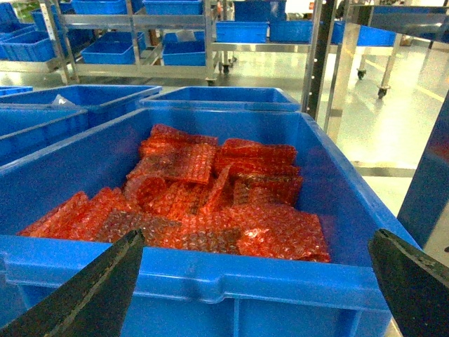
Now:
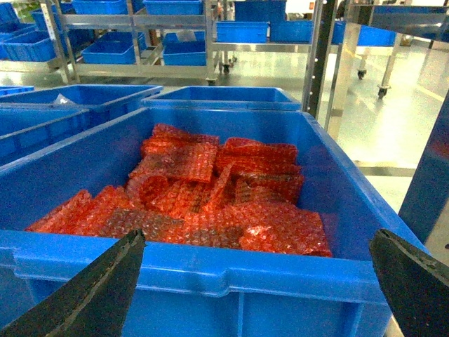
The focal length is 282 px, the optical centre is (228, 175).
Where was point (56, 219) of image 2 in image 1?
[52, 221]
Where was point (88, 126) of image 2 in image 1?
[86, 126]
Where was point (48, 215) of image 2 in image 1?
[43, 218]
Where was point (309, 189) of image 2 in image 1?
[308, 191]
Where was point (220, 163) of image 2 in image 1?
[219, 165]
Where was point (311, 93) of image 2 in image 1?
[310, 93]
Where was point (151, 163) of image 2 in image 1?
[149, 164]
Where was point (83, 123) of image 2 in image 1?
[82, 124]
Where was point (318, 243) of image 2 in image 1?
[317, 246]
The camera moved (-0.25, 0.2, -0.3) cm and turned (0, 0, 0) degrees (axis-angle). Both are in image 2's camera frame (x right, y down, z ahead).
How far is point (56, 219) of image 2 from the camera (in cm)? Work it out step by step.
In image 1: (52, 221)
Lens distortion: small
With the camera's turn undone = (52, 221) rotated by (0, 0, 0) degrees = (52, 221)
Shift in x = 52 - 56 = -4 px, too small to triangulate
Estimated depth ≈ 29.6 cm
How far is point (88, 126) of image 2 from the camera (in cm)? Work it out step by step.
In image 1: (86, 126)
Lens distortion: small
With the camera's turn undone = (86, 126) rotated by (0, 0, 0) degrees = (86, 126)
Shift in x = 86 - 88 = -2 px, too small to triangulate
Estimated depth ≈ 58.3 cm
